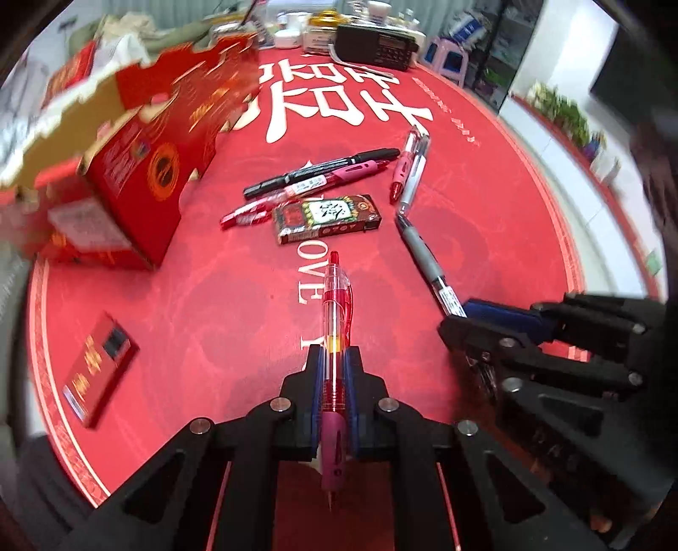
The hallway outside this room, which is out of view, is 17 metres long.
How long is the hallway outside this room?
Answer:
The hallway is 17 metres long.
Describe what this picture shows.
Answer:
A black gripper holds a pink and clear pen over a round red table with other pens, small boxes and a torn-open red cardboard box on it.
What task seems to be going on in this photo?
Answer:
A gripper is picking up or moving a pen at a red-covered table.
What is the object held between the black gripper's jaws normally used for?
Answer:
Writing
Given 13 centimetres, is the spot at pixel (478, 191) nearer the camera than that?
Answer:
no
